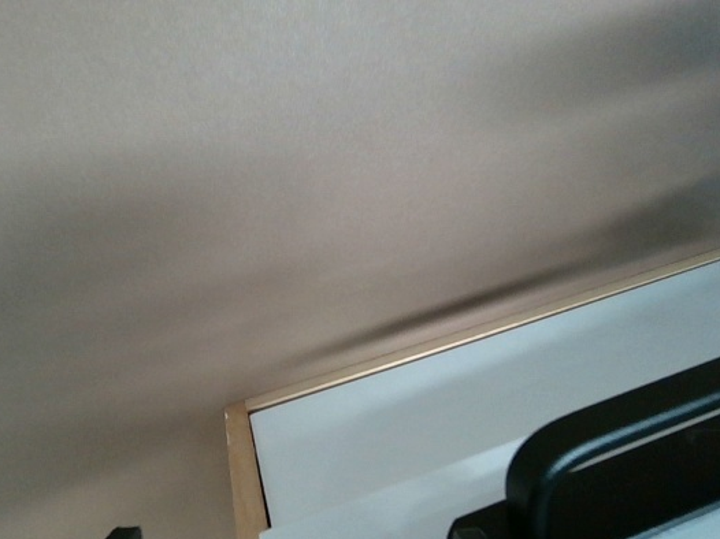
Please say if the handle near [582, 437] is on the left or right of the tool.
right

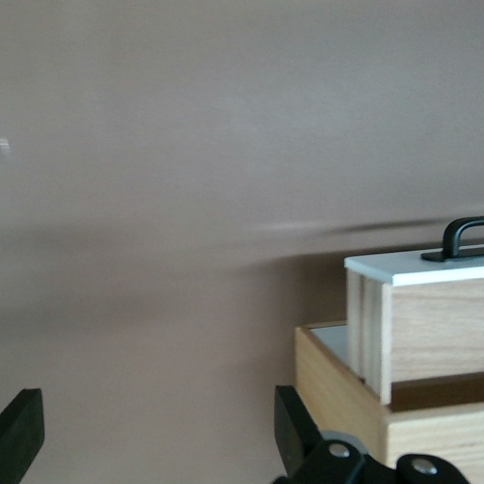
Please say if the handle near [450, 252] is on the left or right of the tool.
right

